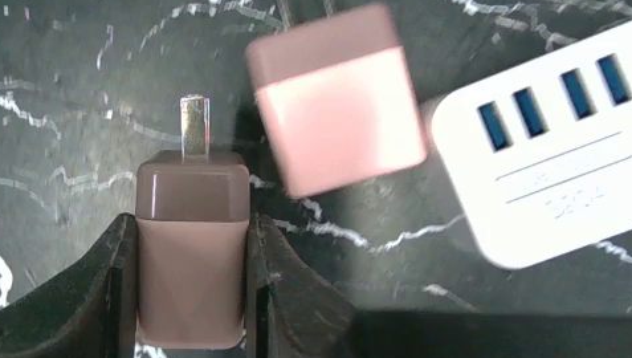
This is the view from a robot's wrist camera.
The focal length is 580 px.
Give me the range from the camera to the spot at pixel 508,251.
The distance from the camera to the spot at pixel 508,251 is 15.6 cm.
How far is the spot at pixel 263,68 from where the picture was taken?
The scene depth at the spot at pixel 263,68 is 15.5 cm.
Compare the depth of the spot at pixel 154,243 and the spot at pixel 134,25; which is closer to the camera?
Measured from the camera, the closer of the spot at pixel 154,243 and the spot at pixel 134,25 is the spot at pixel 154,243.
